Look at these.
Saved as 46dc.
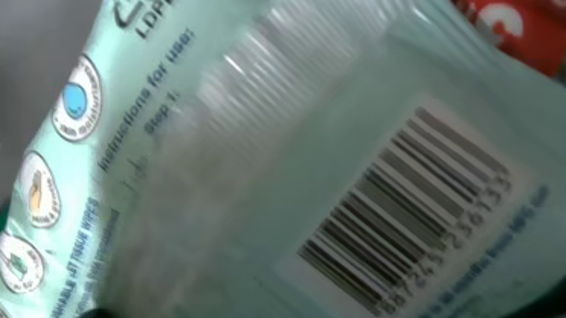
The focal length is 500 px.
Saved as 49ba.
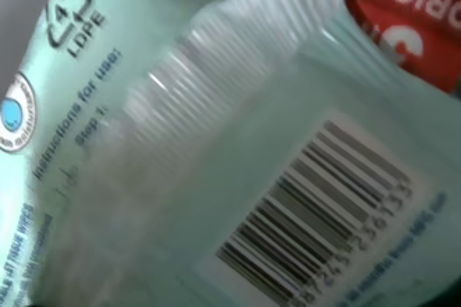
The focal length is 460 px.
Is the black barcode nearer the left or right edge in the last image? right
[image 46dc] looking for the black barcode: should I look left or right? right
